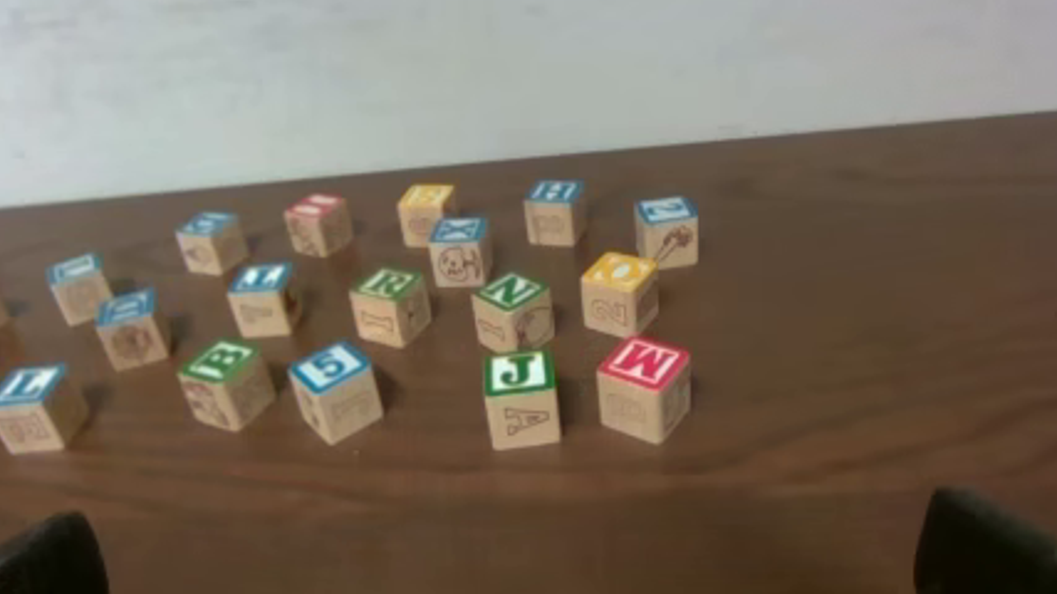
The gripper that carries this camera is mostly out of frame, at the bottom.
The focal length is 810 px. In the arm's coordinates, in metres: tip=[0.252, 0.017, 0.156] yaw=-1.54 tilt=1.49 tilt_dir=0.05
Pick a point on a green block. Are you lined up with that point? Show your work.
Green block: at (518, 372)
Spot straight below the gripper: below the image
Gap right in the image ≈ -0.008 m
Gap up in the image ≈ 0.213 m
Image right, in the arm's axes = (cos(yaw), sin(yaw)) = (cos(-1.54), sin(-1.54)) = (0.031, -1.000)
Image up, in the arm's axes = (-sin(yaw), cos(yaw)) = (1.000, 0.031)
Move = gap right · image right + gap up · image up = -0.008 · (0.031, -1.000) + 0.213 · (1.000, 0.031) = (0.213, 0.015) m
New position = tip + move = (0.252, 0.017) + (0.213, 0.015) = (0.465, 0.032) m
Distance to move = √(0.213² + 0.015²) = 0.214 m
Lined up (within 0.02 m)? 0.214 ≥ 0.02, so no
